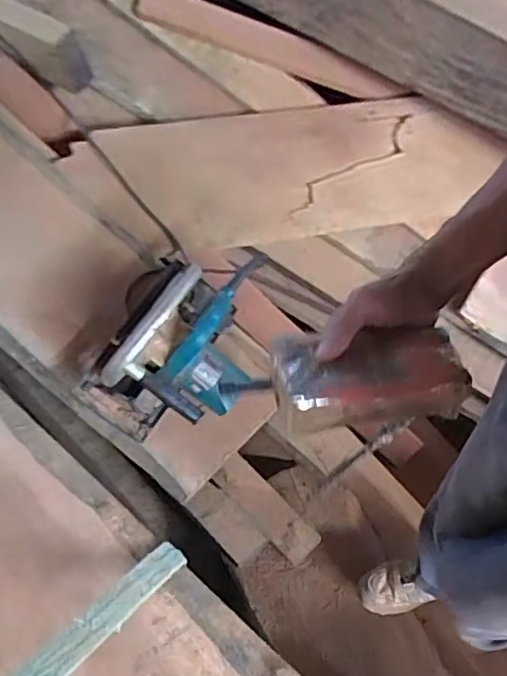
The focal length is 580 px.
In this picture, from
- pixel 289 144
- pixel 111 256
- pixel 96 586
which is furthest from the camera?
pixel 289 144

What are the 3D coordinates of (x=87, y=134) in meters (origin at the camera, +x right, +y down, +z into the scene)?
(-0.385, -0.444, 1.729)

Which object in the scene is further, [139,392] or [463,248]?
[139,392]

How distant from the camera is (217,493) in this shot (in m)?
1.287

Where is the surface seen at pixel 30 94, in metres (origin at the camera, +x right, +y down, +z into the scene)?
(-0.517, -0.532, 1.763)

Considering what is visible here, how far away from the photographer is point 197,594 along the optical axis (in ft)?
3.056

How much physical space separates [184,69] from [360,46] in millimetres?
462

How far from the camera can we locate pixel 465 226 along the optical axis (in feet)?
1.627

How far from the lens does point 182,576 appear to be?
0.953m

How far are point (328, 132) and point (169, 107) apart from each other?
0.417 meters

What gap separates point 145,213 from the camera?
1622mm

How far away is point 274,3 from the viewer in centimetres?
179.6

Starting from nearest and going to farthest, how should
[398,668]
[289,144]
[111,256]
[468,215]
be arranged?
1. [468,215]
2. [398,668]
3. [111,256]
4. [289,144]

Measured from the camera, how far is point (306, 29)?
6.047ft

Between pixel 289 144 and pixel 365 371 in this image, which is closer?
pixel 365 371

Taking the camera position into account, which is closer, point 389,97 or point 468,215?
point 468,215

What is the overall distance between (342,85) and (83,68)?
667 millimetres

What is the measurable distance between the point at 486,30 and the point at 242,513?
3.835ft

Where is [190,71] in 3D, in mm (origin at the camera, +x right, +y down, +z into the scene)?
(-136, -635, 1840)

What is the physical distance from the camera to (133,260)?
152.3 cm

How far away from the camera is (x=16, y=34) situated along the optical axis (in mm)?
1745

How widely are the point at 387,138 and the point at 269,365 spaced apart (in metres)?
0.735

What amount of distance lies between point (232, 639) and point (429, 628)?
1.688 ft
